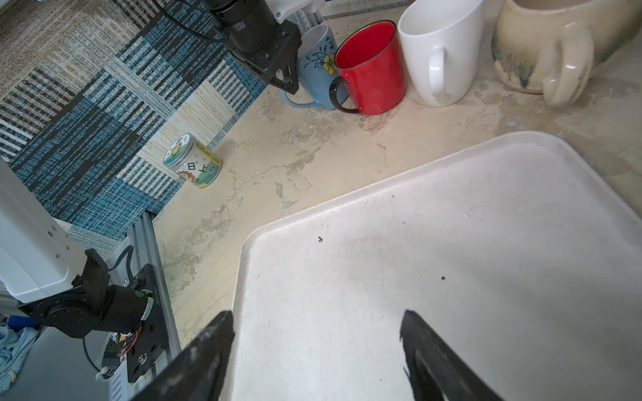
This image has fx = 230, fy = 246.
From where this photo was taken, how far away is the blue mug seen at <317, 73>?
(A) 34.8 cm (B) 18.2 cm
(A)
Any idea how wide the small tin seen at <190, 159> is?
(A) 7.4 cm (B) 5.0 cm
(A)
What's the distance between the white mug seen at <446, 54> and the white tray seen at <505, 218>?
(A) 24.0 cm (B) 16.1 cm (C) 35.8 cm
(B)
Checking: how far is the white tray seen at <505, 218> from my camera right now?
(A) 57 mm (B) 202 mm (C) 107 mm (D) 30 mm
(B)
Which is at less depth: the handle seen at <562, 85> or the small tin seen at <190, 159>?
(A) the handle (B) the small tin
(A)
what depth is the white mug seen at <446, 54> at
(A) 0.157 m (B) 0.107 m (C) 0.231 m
(C)
